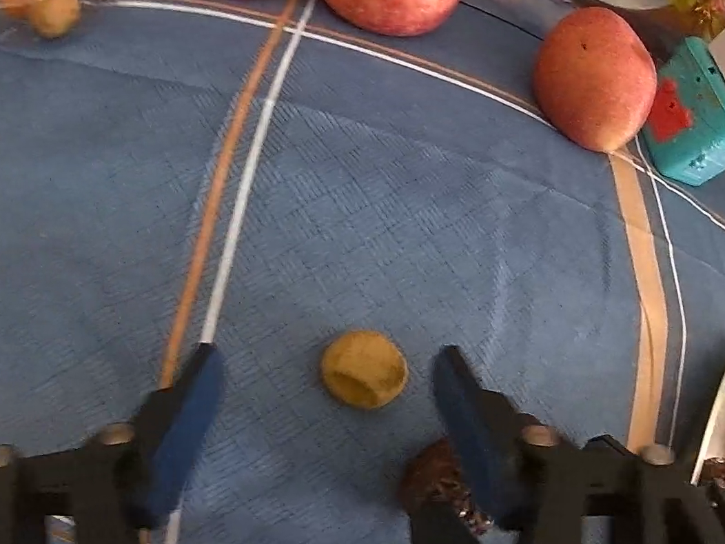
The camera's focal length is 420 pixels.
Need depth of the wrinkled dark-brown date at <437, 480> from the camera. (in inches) 4.2 inches
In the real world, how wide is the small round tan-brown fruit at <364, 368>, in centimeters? 2.5 centimeters
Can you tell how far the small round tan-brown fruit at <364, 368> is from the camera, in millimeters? 118 millimeters
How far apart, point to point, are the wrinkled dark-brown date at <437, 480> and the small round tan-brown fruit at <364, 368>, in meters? 0.041 meters
